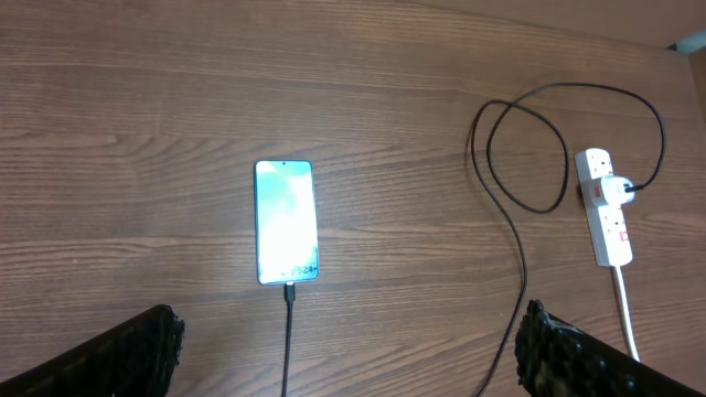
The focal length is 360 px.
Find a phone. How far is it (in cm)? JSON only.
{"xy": [285, 204], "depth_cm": 46.3}
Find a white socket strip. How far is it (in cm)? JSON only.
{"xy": [611, 248], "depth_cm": 60.6}
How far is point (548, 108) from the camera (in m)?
0.66
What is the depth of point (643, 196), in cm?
69.4
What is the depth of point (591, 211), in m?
0.63
